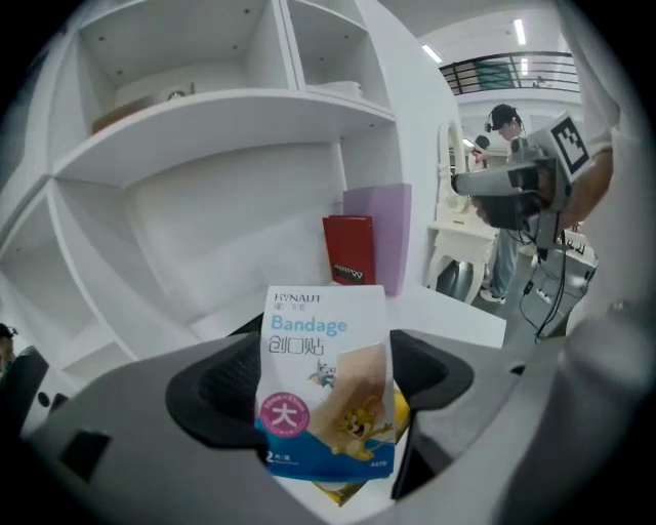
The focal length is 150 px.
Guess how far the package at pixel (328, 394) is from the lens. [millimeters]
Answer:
approx. 65 millimeters
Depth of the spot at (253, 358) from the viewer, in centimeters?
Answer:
approx. 7 centimeters
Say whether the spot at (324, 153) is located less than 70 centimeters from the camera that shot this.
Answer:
yes
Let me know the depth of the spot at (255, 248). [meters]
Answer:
approx. 0.46 meters
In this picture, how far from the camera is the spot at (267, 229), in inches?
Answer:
approx. 18 inches
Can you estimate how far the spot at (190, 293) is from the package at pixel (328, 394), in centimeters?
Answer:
approx. 52 centimeters
